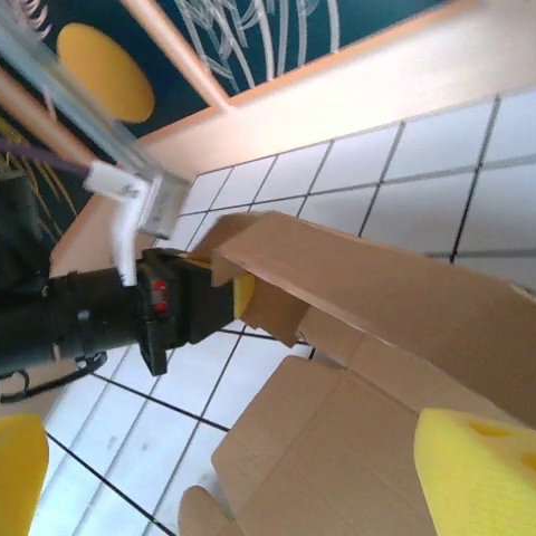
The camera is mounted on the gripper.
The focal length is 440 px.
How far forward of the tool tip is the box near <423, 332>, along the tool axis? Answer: About 6.9 centimeters
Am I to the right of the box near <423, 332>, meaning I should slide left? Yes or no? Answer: No
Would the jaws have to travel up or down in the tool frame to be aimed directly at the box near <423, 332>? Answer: Down
